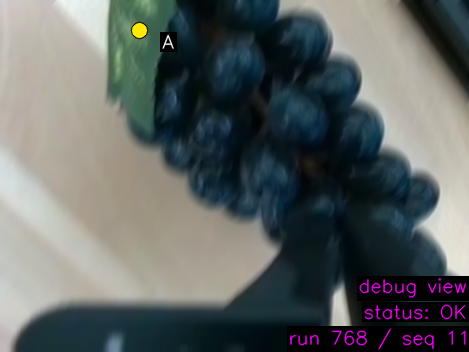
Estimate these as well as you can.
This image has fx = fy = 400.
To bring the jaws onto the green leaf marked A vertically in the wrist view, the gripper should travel 5 centimeters up.
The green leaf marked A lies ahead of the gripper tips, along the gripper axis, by 1 centimeter.
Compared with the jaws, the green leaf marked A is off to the left.
